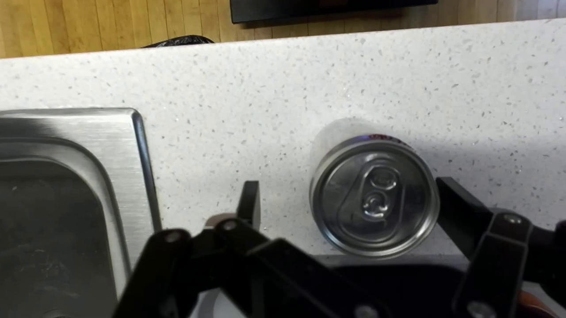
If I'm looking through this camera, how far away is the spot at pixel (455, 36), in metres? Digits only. 0.217
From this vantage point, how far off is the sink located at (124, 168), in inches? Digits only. 9.8
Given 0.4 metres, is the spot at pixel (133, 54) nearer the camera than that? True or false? true
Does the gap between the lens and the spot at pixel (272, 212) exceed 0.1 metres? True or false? true
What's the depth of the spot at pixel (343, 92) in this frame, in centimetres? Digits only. 22.9
